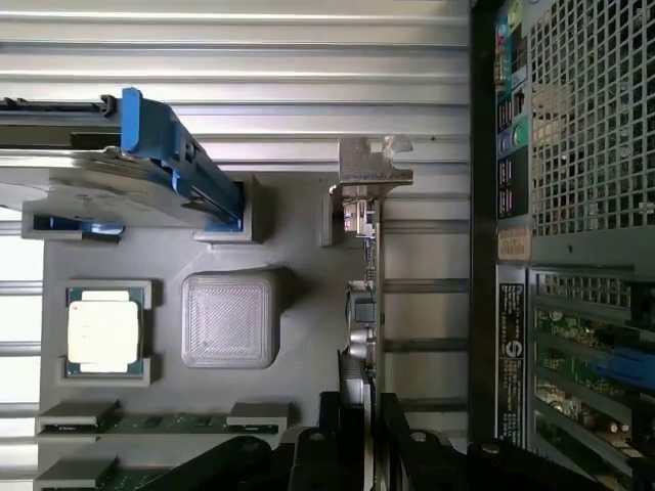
The gpu at column 365, row 307 lies at a distance from the gray tray at column 301, row 349 of about 13.2 centimetres.
The estimated depth of the gray tray at column 301, row 349 from the camera is 26.0 centimetres.
The camera is separated from the cpu at column 102, row 335 by 24.1 centimetres.
Ranking the spot at pixel column 544, row 442 and the gpu at column 365, row 307 by depth, the farther comes out as the spot at pixel column 544, row 442.
The camera depth at the spot at pixel column 175, row 127 is 11.4 centimetres.
In the comparison between the spot at pixel column 316, row 476 and the spot at pixel column 581, row 246, the closer to the camera is the spot at pixel column 316, row 476.
In camera coordinates, the spot at pixel column 255, row 404 has a depth of 25.5 centimetres.
The camera depth at the spot at pixel column 252, row 419 is 23.5 centimetres.
